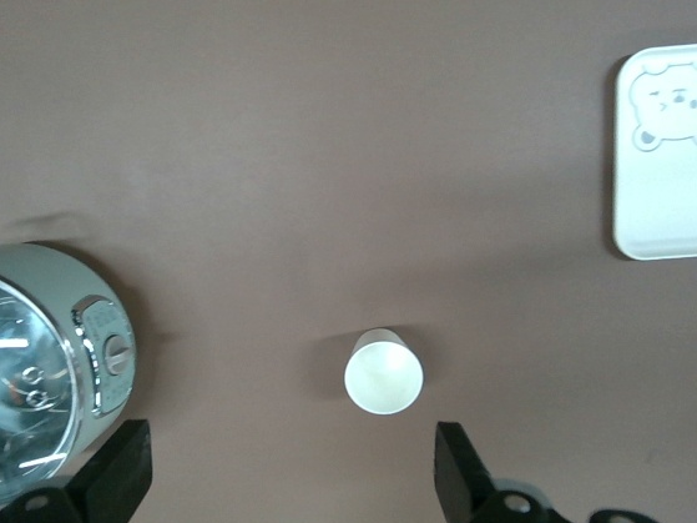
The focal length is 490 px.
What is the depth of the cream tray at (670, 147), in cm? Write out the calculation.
Actual size ≈ 22.2 cm
Edge pixels: (665, 46), (665, 259)
Apparent size = 259 − 46 = 213 px
Depth = focal length × actual size ÷ apparent size = 490 × 22.2 ÷ 213 = 51.1 cm
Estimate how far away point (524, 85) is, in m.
0.513
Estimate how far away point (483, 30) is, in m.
0.506
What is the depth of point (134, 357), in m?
0.530
